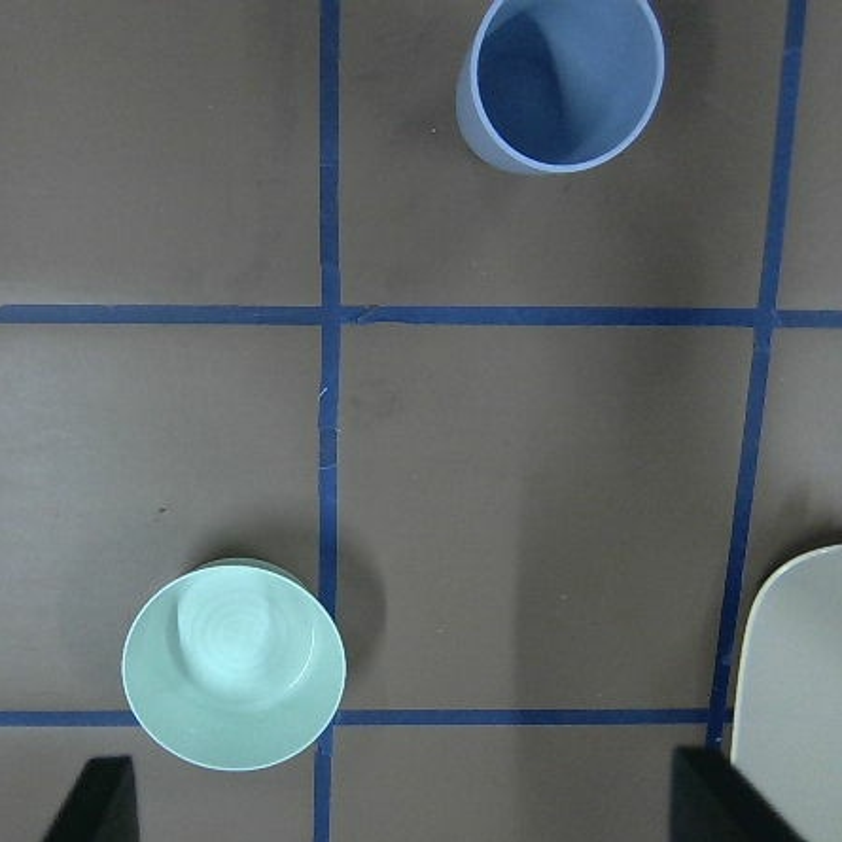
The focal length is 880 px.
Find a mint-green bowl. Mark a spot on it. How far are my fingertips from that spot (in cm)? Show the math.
Where the fingertips would meet: pixel (397, 771), depth ≈ 16.0 cm
Mint-green bowl: pixel (235, 657), depth ≈ 51.9 cm
Forward = object depth − fingertip depth = 51.9 − 16.0 = 35.9 cm
Right of the fingertips ≈ -6.9 cm
Down from the fingertips ≈ 6.2 cm
Distance = √(forward² + right² + down²) = √(35.9² + (-6.9)² + 6.2²) = 37.1 cm
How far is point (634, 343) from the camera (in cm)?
48.4
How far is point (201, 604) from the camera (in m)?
0.51
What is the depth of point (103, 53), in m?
0.44
